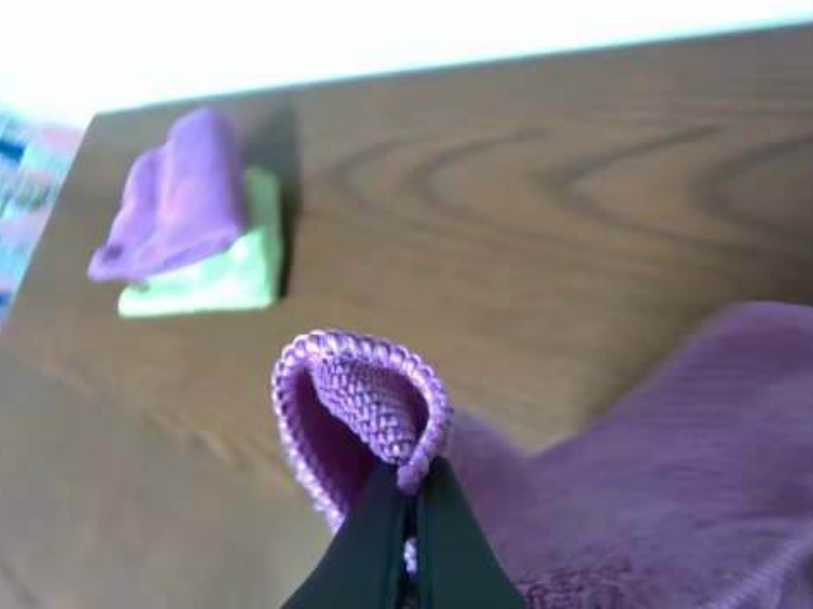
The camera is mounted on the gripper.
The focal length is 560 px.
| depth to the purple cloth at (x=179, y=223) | 46.9 cm |
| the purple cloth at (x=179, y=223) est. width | 17.1 cm |
